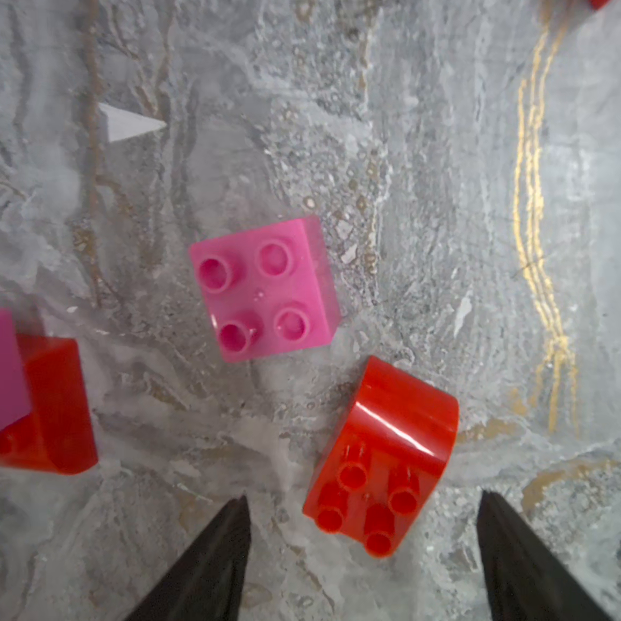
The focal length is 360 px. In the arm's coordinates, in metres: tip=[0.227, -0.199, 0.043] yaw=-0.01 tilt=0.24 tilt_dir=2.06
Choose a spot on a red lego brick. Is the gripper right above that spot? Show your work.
Red lego brick: at (386, 458)
Where the gripper would land: (368, 489)
Offset right in the image ≈ 0.005 m
Offset up in the image ≈ 0.010 m
Image right, in the arm's axes = (cos(yaw), sin(yaw)) = (cos(-0.01), sin(-0.01)) = (1.000, -0.010)
Image up, in the arm's axes = (-sin(yaw), cos(yaw)) = (0.010, 1.000)
Move = offset right · image right + offset up · image up = 0.005 · (1.000, -0.010) + 0.010 · (0.010, 1.000) = (0.005, 0.010) m
Goal = tip + move = (0.227, -0.199) + (0.005, 0.010) = (0.232, -0.189) m
Distance to move = √(0.005² + 0.010²) = 0.011 m
Lined up (within 0.02 m)? 0.011 < 0.02, so yes
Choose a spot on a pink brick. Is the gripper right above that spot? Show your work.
Pink brick: at (264, 279)
Where the gripper would land: (368, 489)
Offset right in the image ≈ -0.027 m
Offset up in the image ≈ 0.056 m
Image right, in the arm's axes = (cos(yaw), sin(yaw)) = (cos(-0.01), sin(-0.01)) = (1.000, -0.010)
Image up, in the arm's axes = (-sin(yaw), cos(yaw)) = (0.010, 1.000)
Move = offset right · image right + offset up · image up = -0.027 · (1.000, -0.010) + 0.056 · (0.010, 1.000) = (-0.026, 0.056) m
Goal = tip + move = (0.227, -0.199) + (-0.026, 0.056) = (0.201, -0.143) m
Distance to move = √((-0.026)² + 0.056²) = 0.062 m
Lined up (within 0.02 m)? 0.062 ≥ 0.02, so no
